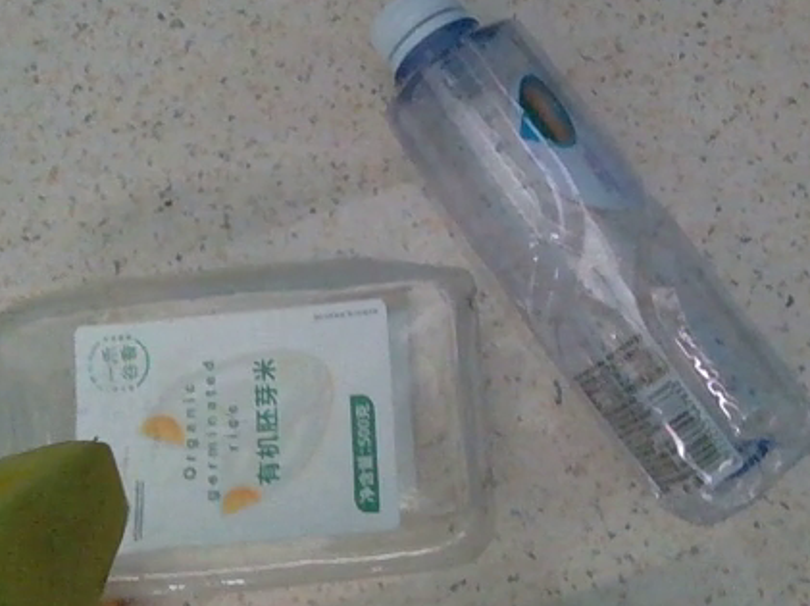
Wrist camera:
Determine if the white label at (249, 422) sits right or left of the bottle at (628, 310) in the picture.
left

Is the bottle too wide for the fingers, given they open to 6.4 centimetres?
no

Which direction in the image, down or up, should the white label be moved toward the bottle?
up

